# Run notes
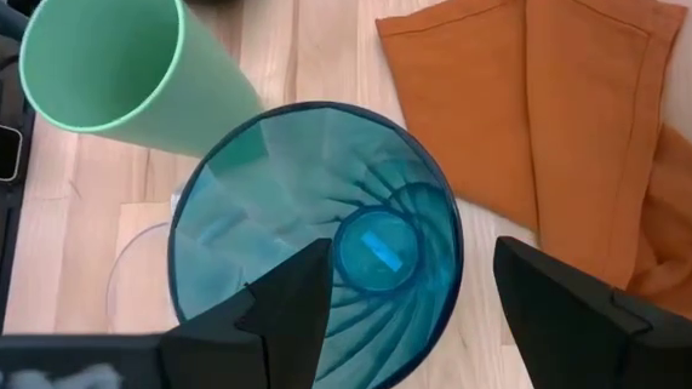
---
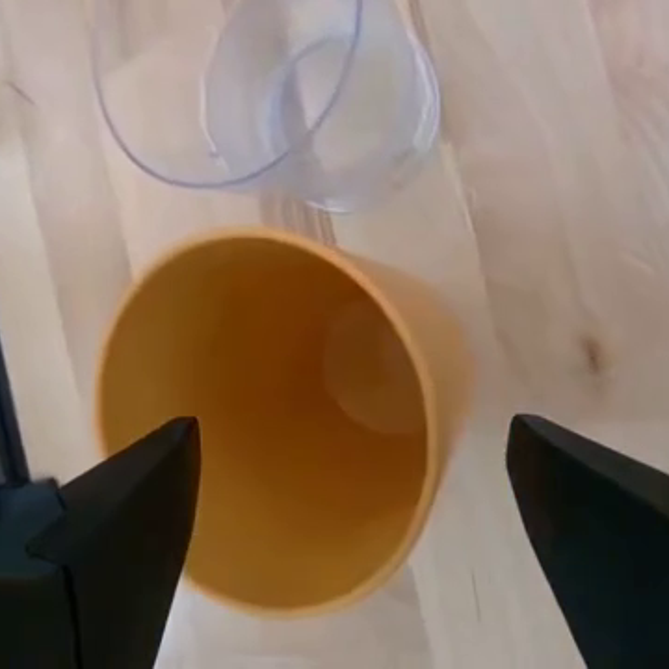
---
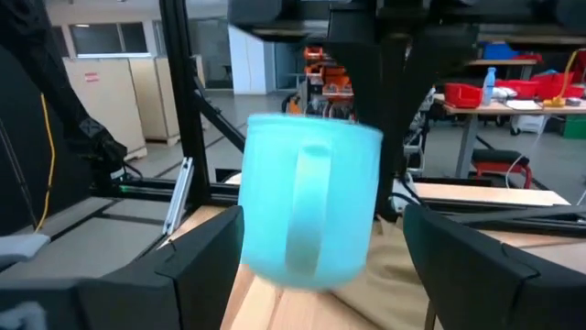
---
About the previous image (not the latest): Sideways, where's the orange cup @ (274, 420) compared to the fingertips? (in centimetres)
left 1.7 cm

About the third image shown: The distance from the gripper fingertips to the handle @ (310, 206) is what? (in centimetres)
3.6 cm

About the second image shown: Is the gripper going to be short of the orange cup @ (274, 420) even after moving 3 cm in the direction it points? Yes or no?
yes

